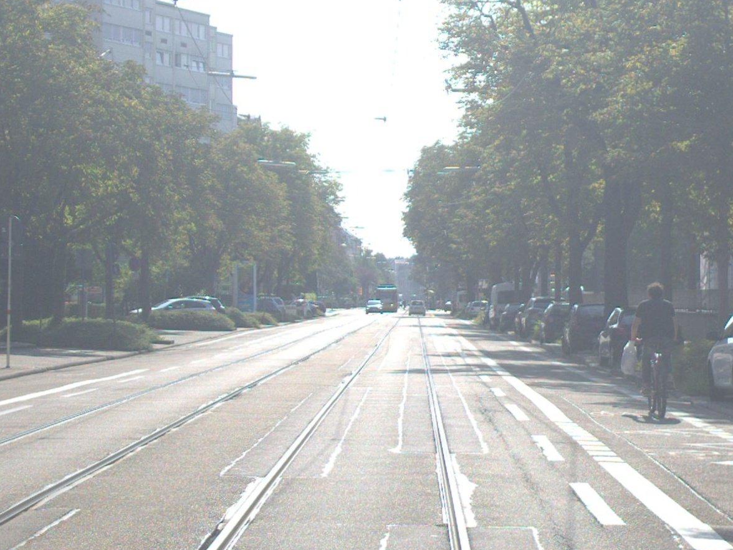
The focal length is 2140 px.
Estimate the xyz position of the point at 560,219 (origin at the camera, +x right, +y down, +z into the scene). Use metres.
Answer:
(7.20, -2.05, 79.43)

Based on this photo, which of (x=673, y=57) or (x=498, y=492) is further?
(x=673, y=57)

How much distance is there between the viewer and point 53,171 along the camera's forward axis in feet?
203

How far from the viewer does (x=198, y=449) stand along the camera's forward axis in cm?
2077

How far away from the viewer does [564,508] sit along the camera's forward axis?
49.7ft

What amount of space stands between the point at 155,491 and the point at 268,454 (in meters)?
3.60

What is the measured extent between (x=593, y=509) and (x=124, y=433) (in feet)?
28.7

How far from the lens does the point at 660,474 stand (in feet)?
59.7

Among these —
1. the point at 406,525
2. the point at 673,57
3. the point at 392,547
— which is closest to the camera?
the point at 392,547

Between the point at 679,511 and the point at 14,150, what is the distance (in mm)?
50206

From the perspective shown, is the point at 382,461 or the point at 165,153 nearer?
the point at 382,461

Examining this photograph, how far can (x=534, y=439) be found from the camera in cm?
2216

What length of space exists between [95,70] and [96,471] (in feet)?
149

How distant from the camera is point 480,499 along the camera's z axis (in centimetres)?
1614

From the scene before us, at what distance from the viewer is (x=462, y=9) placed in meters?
53.8

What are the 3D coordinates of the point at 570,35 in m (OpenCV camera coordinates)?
(5.11, -5.99, 53.62)

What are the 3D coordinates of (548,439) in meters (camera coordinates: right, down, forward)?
(1.89, 1.70, 22.16)

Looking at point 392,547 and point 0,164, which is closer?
point 392,547

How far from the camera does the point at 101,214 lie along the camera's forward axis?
73.5 m

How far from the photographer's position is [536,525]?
1415cm

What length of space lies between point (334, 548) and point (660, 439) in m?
10.2

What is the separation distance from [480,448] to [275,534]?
7833 millimetres

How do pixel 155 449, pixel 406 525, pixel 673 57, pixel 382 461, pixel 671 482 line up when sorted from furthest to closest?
1. pixel 673 57
2. pixel 155 449
3. pixel 382 461
4. pixel 671 482
5. pixel 406 525
